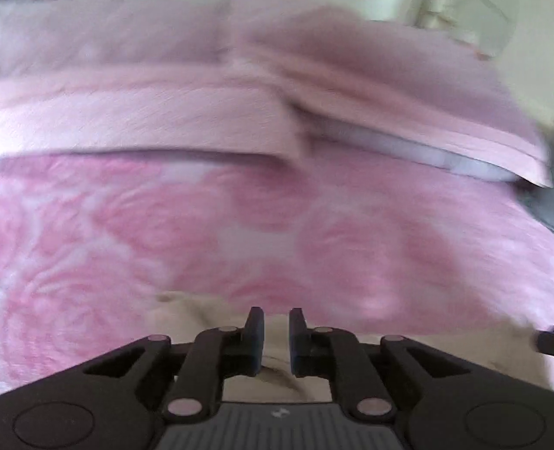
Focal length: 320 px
Query: Is the spot at (44, 210) further back in the scene than the spot at (345, 131)?
1. Yes
2. No
Result: 2. No
Query: Report the depth value at the spot at (63, 116).
1. 19.0 inches
2. 11.4 inches
Result: 2. 11.4 inches
Query: Distance of the spot at (219, 61) from the lens?
1. 23.0 inches
2. 13.8 inches
3. 38.6 inches
Result: 2. 13.8 inches
Query: Is the spot at (132, 274) less than 6 inches from the camera?
1. Yes
2. No
Result: 2. No
Query: The spot at (502, 153) from the spot at (63, 116), distance?
1. 66.1 inches
2. 30.7 inches
Result: 2. 30.7 inches
Query: Distance of the spot at (502, 153) from the lens?
1. 14.4 inches
2. 22.1 inches
Result: 2. 22.1 inches
